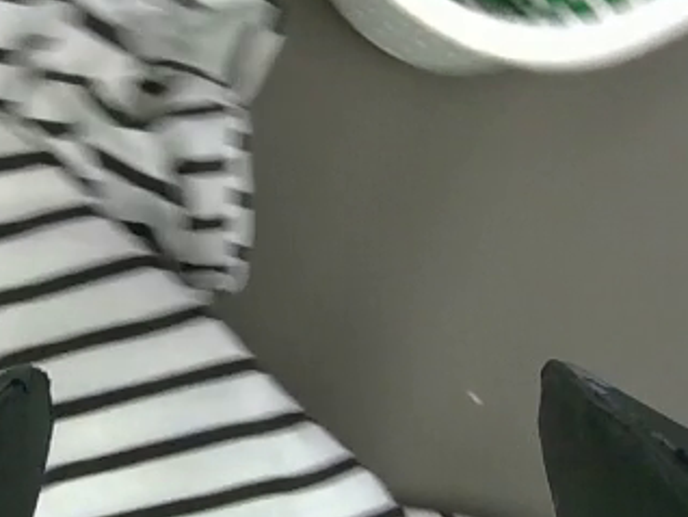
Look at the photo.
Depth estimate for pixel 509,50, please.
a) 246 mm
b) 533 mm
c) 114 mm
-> a
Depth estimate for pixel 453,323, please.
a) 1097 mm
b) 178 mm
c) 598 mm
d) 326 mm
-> d
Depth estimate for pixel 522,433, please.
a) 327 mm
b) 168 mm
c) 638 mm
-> a
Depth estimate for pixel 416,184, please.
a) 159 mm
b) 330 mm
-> b
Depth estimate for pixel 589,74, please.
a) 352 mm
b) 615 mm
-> a
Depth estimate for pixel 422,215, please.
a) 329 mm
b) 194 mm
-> a
